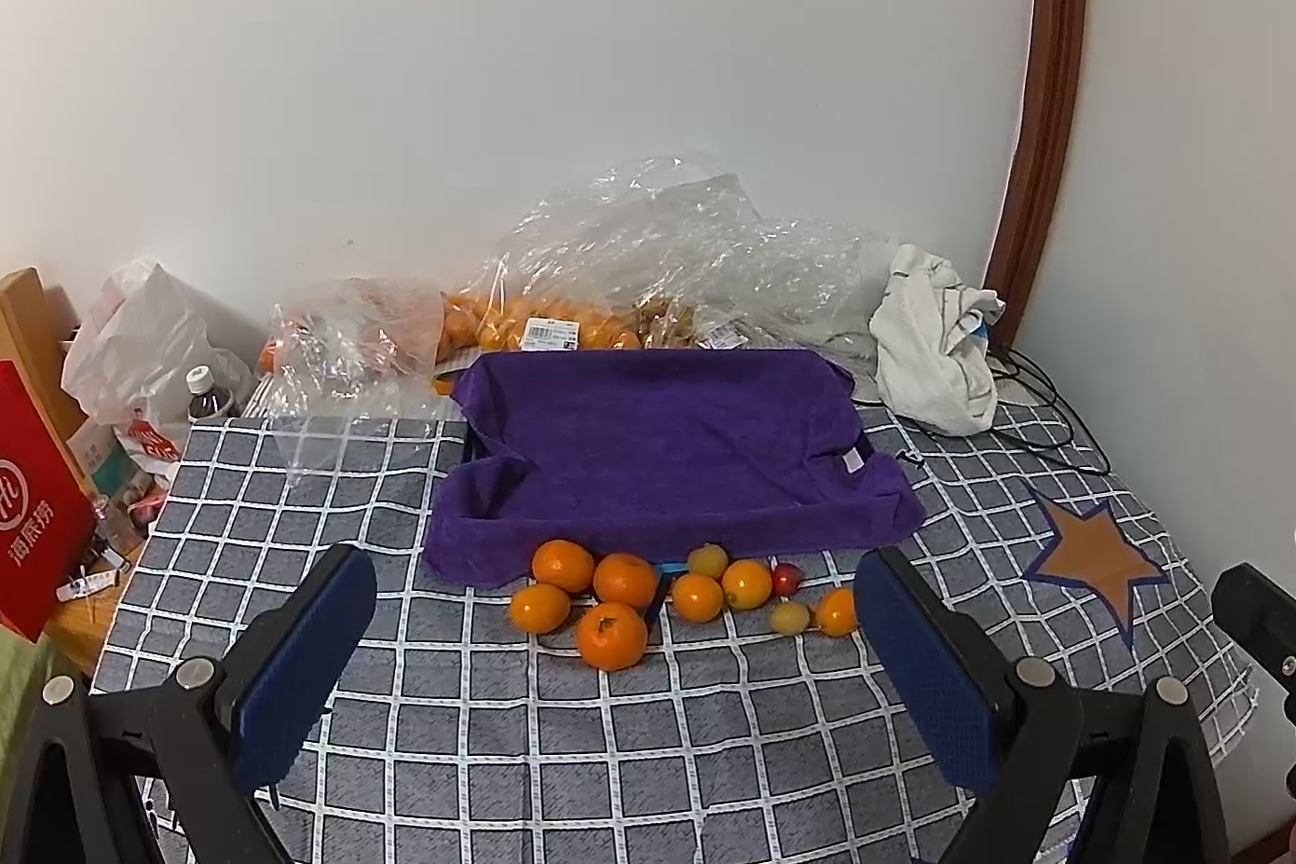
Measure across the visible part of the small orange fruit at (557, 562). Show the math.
Actual size ~ 4.1 cm
Opposite edges: (534, 553), (593, 576)
Apparent size = sqrt((593 - 534)**2 + (576 - 553)**2) = 63 px
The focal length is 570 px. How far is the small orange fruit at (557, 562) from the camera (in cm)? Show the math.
Distance = focal length * actual size / apparent size = 570 * 4.1 / 63 = 37.1 cm
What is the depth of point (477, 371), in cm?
50.5
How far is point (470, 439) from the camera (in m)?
0.437
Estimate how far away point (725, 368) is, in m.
0.546
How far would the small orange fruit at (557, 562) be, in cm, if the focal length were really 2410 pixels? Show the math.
Distance = focal length * actual size / apparent size = 2410 * 4.1 / 63 = 156.8 cm
